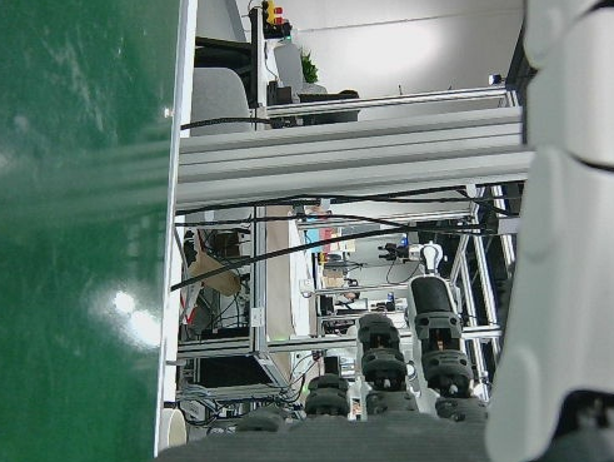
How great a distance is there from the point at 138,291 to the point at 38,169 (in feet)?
0.328

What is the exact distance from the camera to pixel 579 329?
6.2cm

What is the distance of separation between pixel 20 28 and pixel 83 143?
5.2cm

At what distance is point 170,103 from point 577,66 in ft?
1.133

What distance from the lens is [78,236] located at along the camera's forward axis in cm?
23.2

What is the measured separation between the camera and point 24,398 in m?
0.183

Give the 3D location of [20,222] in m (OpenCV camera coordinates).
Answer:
(-0.093, -0.003, 0.192)

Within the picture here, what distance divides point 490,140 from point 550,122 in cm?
44.4

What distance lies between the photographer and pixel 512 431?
67 millimetres

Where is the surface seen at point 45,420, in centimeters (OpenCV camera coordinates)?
(-8.8, 6.3, 19.4)

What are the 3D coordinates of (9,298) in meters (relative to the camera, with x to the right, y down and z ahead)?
(-0.092, 0.021, 0.181)

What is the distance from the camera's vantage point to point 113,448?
9.64 inches

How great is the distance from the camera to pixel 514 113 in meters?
0.507

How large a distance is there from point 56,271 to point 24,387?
0.045 m

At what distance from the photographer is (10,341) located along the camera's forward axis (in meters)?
0.180

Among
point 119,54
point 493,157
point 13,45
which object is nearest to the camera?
point 13,45

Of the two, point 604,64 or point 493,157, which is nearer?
point 604,64

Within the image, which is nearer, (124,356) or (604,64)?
(604,64)

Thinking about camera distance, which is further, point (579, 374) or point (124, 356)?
point (124, 356)

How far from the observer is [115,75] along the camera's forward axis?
28.9 cm

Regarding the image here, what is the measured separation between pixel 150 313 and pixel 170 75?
17.3cm

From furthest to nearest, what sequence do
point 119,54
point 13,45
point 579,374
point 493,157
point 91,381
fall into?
point 493,157 → point 119,54 → point 91,381 → point 13,45 → point 579,374

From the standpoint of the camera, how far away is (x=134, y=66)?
319 millimetres
